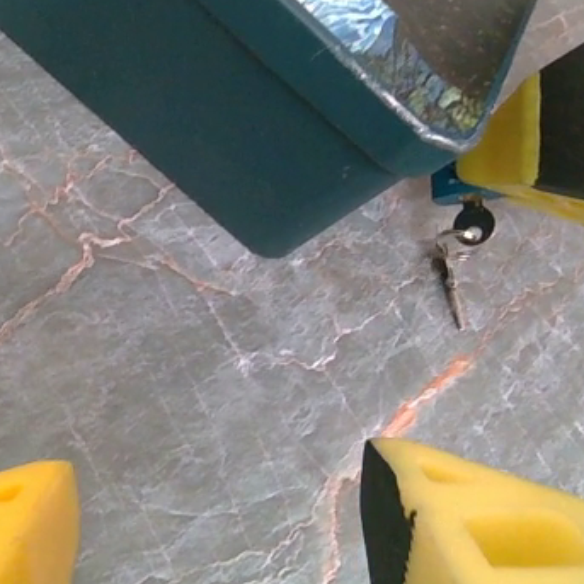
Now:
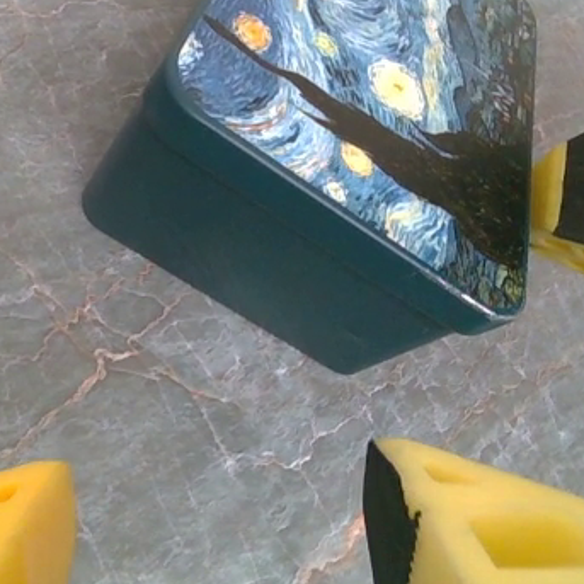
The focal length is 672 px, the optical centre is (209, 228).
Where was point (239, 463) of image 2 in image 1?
[254, 363]
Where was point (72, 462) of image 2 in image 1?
[57, 360]
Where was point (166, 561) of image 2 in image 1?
[173, 471]
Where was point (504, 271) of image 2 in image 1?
moved
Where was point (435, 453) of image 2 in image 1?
on the gripper
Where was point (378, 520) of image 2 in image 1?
on the gripper
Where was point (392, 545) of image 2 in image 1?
on the gripper
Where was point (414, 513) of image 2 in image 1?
on the gripper
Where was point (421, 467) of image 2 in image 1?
on the gripper
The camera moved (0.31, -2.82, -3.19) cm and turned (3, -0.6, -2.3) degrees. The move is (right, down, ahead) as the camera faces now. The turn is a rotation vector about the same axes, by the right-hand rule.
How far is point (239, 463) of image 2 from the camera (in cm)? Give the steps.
In image 1: (254, 363)
Lens distortion: small
With the camera's turn undone = (254, 363) rotated by (-3, 0.6, 2.3) degrees = (255, 402)
Parallax in y = 402 - 463 = -61 px
Pixels from centre = 402 - 228 = 174 px
Depth = (focal length * move down - pixels from centre * move ahead) / parallax = (672 * (-2.82) - 174 * (-3.19)) / (-61) = (-1895.04 - (-555.06)) / (-61) = -1339.98 / (-61) = 22.0 cm
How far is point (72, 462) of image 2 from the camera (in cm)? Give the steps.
In image 1: (57, 360)
Lens distortion: small
With the camera's turn undone = (57, 360) rotated by (-3, 0.6, 2.3) degrees = (57, 390)
Parallax in y = 390 - 462 = -72 px
Pixels from centre = 390 - 228 = 162 px
Depth = (focal length * move down - pixels from centre * move ahead) / parallax = (672 * (-2.82) - 162 * (-3.19)) / (-72) = (-1895.04 - (-516.78)) / (-72) = -1378.26 / (-72) = 19.1 cm
